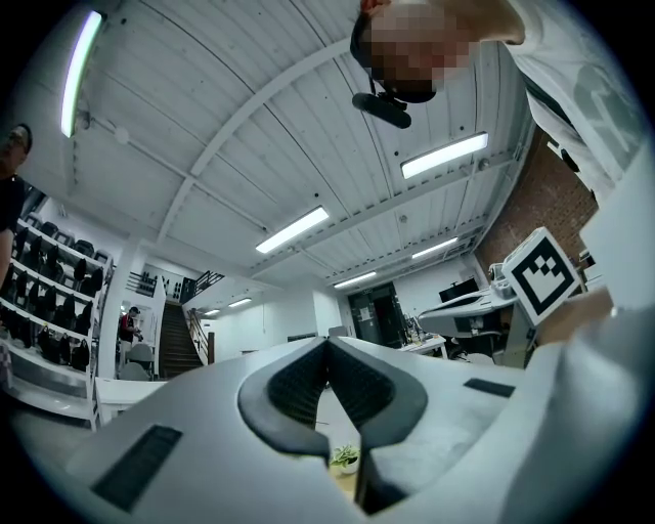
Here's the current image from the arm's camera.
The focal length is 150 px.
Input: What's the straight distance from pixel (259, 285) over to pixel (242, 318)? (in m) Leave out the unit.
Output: 1.74
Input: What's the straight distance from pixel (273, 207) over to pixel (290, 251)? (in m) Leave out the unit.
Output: 0.85
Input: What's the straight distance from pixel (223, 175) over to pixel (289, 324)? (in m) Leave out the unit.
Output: 3.61
